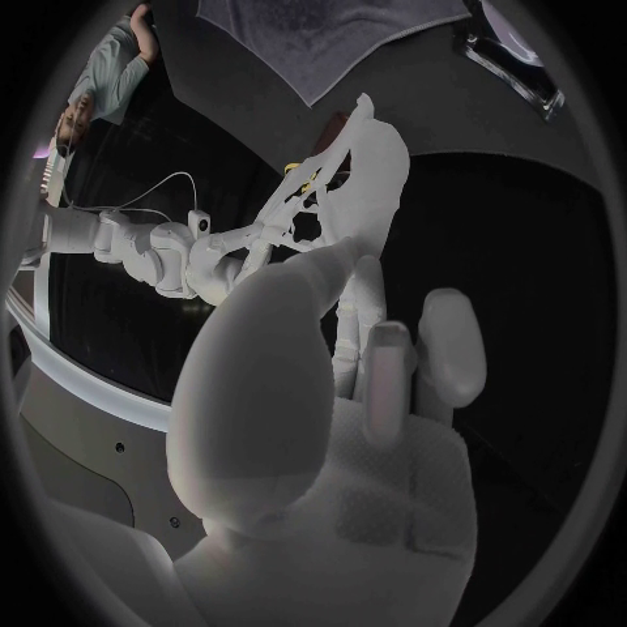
The distance from the camera to the spot at pixel (165, 375) is 100.5cm.
Looking through the camera, the spot at pixel (443, 184) is about 22.2cm away.
Between the spot at pixel (433, 182) and the spot at pixel (169, 363), the lens is nearest to the spot at pixel (433, 182).
The depth of the spot at pixel (417, 141) is 21.5cm.
When the spot at pixel (421, 141) and the spot at pixel (302, 133) are compared by camera distance, the farther is the spot at pixel (302, 133).
Measured in 3D, the distance from the spot at pixel (417, 141) to the spot at pixel (421, 141) is 0.7cm.
The spot at pixel (433, 182) lies at a distance from the spot at pixel (443, 184) of about 2.0cm.
